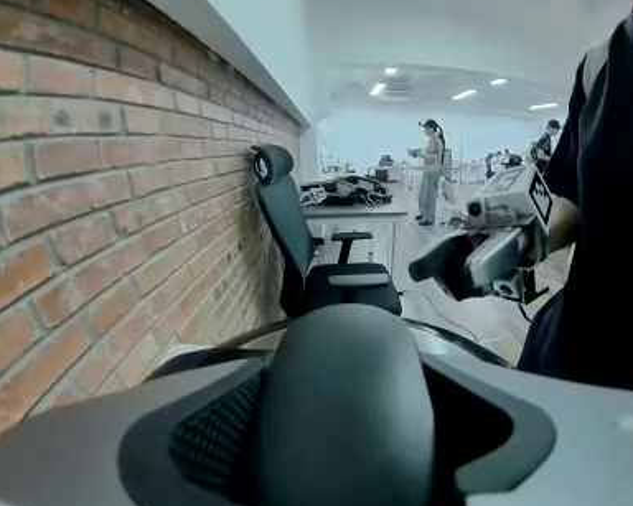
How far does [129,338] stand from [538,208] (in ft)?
2.050

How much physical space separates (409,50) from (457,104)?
2.459 m

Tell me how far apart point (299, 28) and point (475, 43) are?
76.93 inches

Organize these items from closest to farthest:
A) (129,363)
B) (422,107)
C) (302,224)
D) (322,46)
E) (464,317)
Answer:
(129,363)
(302,224)
(464,317)
(322,46)
(422,107)

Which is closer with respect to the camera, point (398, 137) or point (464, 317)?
point (464, 317)

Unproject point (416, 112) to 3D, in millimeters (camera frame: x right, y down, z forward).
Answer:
(1858, -2653, 4049)

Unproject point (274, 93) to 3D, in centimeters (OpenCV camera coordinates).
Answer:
(-22.2, -79.3, 109.8)

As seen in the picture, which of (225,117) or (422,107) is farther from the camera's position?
(422,107)

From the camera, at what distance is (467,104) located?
3.672 metres

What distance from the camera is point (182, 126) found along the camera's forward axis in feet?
1.749

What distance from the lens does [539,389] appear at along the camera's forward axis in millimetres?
56

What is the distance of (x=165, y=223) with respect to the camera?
50.0 cm

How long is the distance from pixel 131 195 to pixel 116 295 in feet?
0.585

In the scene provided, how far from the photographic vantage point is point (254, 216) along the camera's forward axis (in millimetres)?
1105

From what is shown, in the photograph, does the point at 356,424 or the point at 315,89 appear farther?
the point at 315,89

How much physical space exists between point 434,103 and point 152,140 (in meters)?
4.944

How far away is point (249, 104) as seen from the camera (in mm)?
1003

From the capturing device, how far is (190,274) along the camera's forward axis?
1.953 ft

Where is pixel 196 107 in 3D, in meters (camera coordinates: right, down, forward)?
(-0.335, -0.392, 0.591)

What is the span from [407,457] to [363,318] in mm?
60

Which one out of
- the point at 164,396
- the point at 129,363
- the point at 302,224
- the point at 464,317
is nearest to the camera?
the point at 164,396

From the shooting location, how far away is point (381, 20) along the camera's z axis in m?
1.885

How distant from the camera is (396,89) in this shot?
3.833 metres
